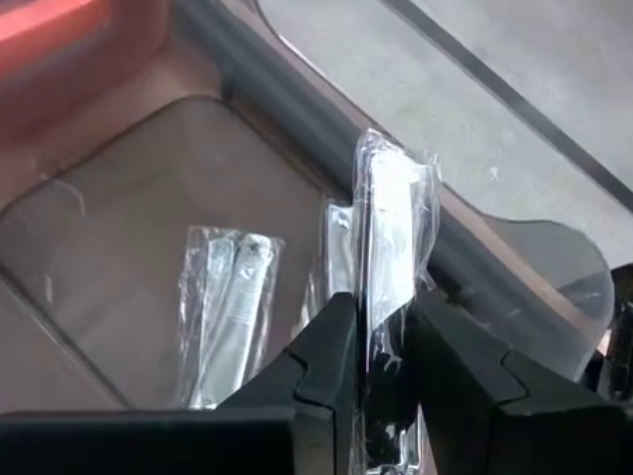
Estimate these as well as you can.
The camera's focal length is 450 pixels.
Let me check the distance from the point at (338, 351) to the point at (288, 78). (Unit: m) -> I get 0.169 metres.
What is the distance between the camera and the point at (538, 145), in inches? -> Somewhere near 52.7 inches.
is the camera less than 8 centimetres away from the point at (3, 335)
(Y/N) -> N.
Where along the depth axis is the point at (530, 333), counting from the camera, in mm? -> Roughly 189 millimetres.
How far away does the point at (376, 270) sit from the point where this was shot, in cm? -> It's roughly 10.1 centimetres from the lens.
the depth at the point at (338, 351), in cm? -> Its depth is about 7.4 centimetres.
